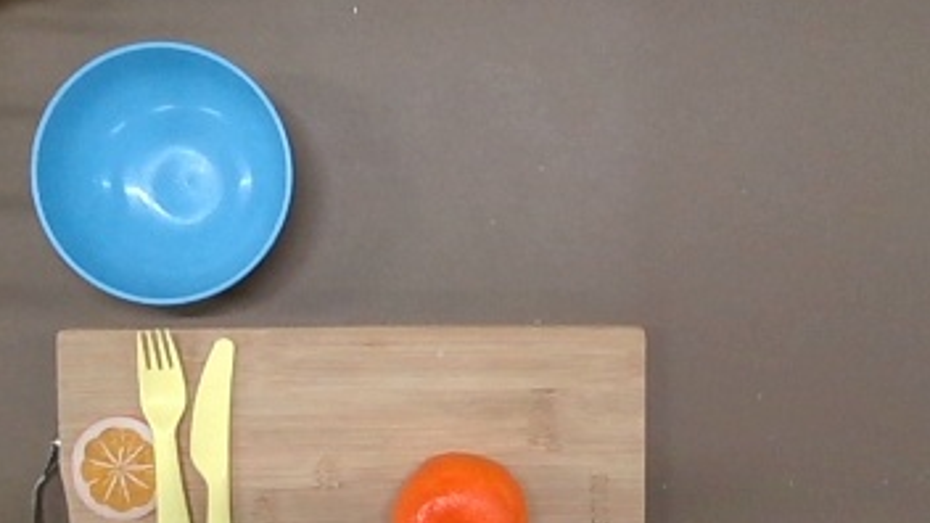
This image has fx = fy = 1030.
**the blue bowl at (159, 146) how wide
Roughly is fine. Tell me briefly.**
The true width of the blue bowl at (159, 146) is 5 inches.

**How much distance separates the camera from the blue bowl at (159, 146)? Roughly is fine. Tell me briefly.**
The camera sees the blue bowl at (159, 146) at a depth of 22 inches.

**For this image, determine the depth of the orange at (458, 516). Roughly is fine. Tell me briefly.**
In this image, the depth of the orange at (458, 516) is roughly 21 inches.

